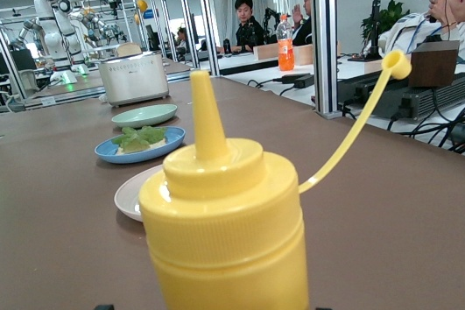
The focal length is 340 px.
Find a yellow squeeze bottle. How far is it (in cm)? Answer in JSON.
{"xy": [221, 213], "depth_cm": 10.3}
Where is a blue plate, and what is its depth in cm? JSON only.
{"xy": [109, 151], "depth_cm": 73.0}
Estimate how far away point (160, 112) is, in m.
1.045
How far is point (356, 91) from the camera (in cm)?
83.9
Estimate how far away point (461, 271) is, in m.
0.292
